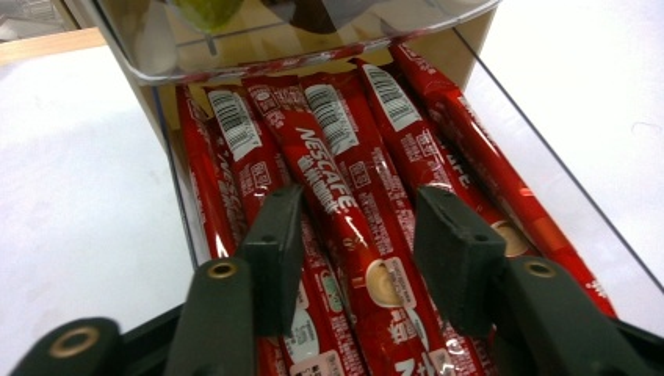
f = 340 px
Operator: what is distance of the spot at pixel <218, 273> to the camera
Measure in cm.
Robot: around 6.7cm
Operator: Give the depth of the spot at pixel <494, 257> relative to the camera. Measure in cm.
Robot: around 6.7cm
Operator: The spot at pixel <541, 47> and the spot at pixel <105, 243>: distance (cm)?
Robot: around 34.9cm
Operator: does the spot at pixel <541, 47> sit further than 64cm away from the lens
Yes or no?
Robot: no
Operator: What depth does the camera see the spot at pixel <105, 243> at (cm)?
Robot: around 18.0cm
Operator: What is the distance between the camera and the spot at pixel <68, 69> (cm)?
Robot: around 27.3cm
